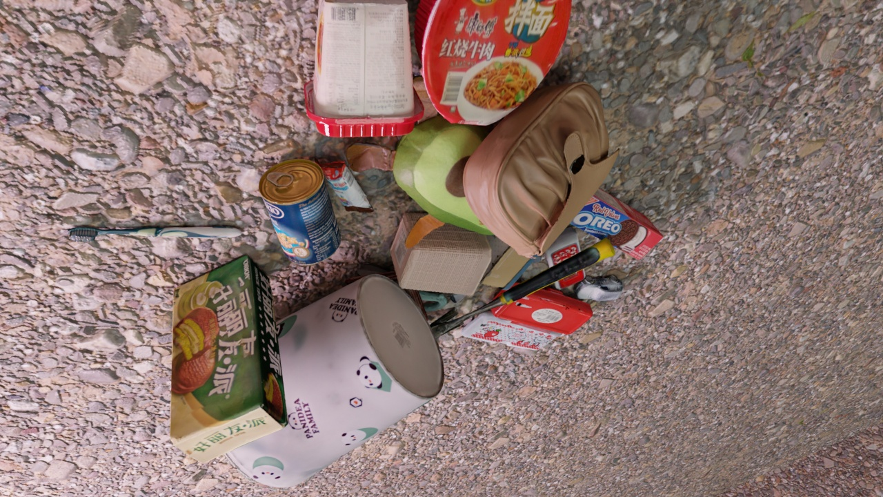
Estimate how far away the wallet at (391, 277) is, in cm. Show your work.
Opposite edges: (345, 280), (427, 316)
True span ~ 13.4 cm
Span in the image = sqrt((427 - 345)**2 + (316 - 280)**2) = 90 px
Focal length ~ 630 px
Distance = focal length * true span / span in the image = 630 * 13.4 / 90 = 93.8 cm
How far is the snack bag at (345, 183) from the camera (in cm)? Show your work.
Opposite edges: (318, 162), (373, 210)
True span ~ 9.1 cm
Span in the image = sqrt((373 - 318)**2 + (210 - 162)**2) = 73 px
Distance = focal length * true span / span in the image = 630 * 9.1 / 73 = 78.5 cm
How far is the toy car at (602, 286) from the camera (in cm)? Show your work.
Opposite edges: (574, 290), (623, 286)
True span ~ 8.6 cm
Span in the image = sqrt((623 - 574)**2 + (290 - 286)**2) = 49 px
Distance = focal length * true span / span in the image = 630 * 8.6 / 49 = 110.6 cm
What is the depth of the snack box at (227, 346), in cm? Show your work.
Opposite edges: (212, 270), (233, 449)
True span ~ 22.2 cm
Span in the image = sqrt((233 - 212)**2 + (449 - 270)**2) = 180 px
Distance = focal length * true span / span in the image = 630 * 22.2 / 180 = 77.7 cm
